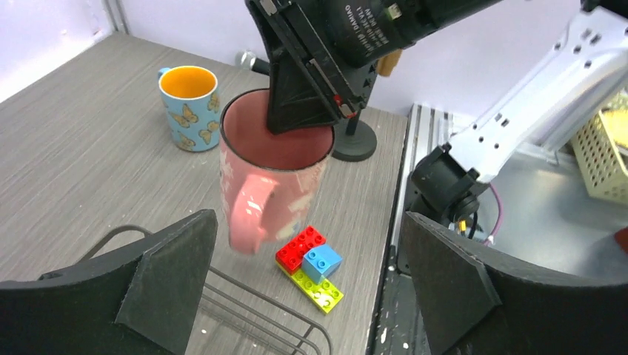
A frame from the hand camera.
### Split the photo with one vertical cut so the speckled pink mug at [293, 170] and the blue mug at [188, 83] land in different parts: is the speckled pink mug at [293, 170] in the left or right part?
right

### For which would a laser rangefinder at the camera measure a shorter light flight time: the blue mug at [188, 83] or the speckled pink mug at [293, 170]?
the speckled pink mug

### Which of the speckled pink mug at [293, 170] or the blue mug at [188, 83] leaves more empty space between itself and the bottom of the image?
the blue mug

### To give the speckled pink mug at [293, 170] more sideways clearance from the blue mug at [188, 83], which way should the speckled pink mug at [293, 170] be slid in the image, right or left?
right

